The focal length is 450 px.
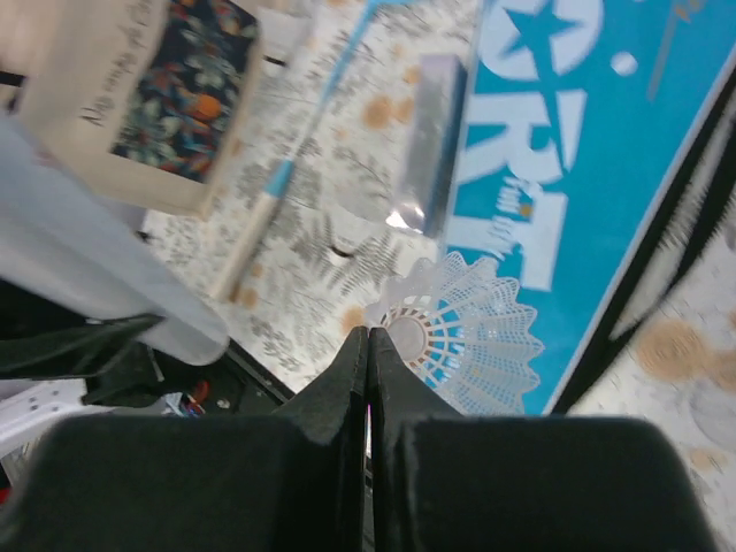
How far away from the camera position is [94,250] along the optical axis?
0.26 m

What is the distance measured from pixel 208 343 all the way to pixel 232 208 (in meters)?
0.26

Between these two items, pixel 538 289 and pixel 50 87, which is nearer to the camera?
pixel 538 289

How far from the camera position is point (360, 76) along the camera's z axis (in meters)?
0.52

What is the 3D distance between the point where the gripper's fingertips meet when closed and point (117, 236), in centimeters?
20.2

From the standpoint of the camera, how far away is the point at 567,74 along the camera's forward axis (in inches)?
15.08

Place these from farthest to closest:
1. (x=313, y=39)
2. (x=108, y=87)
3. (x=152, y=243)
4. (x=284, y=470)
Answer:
(x=152, y=243) → (x=313, y=39) → (x=108, y=87) → (x=284, y=470)

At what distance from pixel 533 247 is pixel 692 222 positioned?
115mm

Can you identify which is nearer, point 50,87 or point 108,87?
point 50,87

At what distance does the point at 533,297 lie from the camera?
0.38 m

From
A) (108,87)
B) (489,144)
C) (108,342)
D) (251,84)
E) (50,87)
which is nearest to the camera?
(108,342)

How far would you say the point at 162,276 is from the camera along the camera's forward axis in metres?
0.33

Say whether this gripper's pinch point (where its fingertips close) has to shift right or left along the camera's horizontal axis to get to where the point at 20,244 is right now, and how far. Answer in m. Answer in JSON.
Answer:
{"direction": "left", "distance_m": 0.175}

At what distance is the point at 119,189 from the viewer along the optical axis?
55.4cm

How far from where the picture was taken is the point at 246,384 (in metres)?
0.58

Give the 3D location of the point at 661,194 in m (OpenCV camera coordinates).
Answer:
(0.217, -0.064, 0.334)

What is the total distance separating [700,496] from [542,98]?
1.099 ft

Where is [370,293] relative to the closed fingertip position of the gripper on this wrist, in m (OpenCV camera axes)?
(0.000, -0.005, 0.341)

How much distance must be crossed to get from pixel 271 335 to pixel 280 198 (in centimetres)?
17.4

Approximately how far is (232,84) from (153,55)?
11.2 centimetres

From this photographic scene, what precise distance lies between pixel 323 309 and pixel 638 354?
1.045ft

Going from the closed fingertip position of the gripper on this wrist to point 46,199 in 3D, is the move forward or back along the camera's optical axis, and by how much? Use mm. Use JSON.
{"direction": "forward", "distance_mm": 70}

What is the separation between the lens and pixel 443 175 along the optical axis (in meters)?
0.42

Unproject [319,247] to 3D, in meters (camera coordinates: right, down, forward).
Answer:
(-0.063, -0.039, 0.535)

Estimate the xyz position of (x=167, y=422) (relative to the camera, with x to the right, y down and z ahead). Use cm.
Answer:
(-1.5, 1.1, 3.4)

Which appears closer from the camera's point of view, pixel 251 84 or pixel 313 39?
pixel 313 39

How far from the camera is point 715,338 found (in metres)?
0.32
